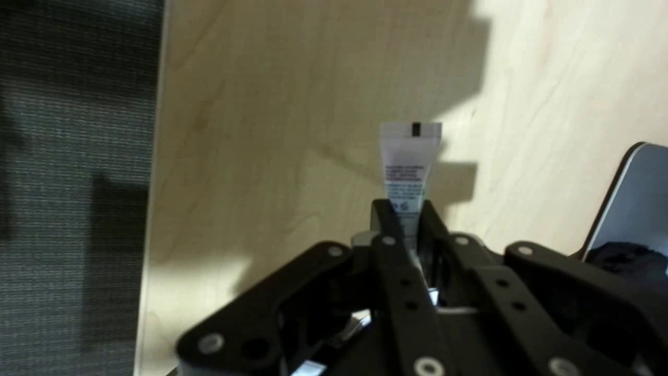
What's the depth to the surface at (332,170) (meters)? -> Maybe 0.226m.
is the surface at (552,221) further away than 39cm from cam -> no
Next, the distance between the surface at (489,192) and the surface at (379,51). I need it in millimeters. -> I'd say 135mm.
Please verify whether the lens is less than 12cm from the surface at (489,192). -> no
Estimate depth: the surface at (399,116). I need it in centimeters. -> The depth is 23.0cm.
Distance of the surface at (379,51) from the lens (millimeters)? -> Close to 211mm.
